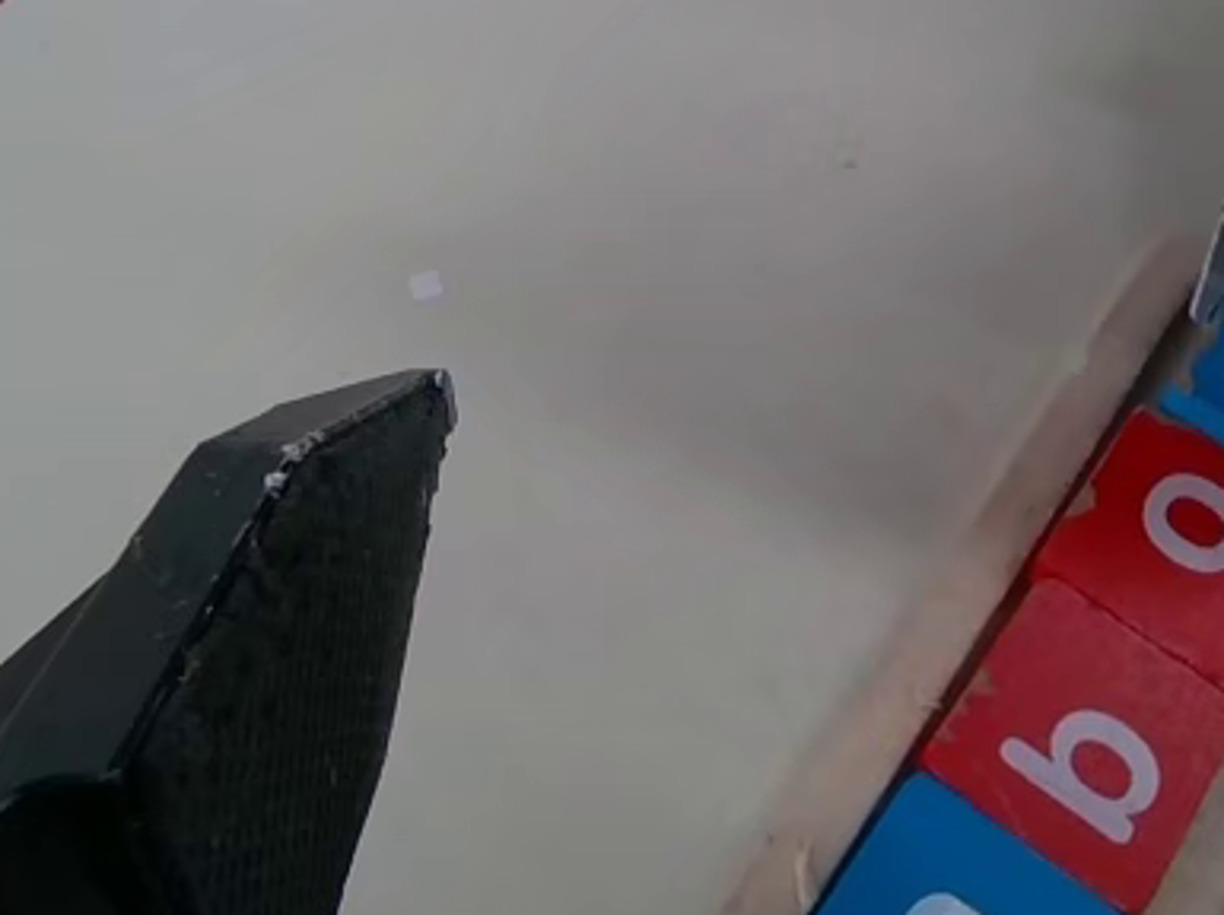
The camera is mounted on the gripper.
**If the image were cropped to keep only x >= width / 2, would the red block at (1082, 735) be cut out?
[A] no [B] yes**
[A] no

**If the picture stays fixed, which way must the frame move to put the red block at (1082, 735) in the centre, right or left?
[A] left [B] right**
[B] right

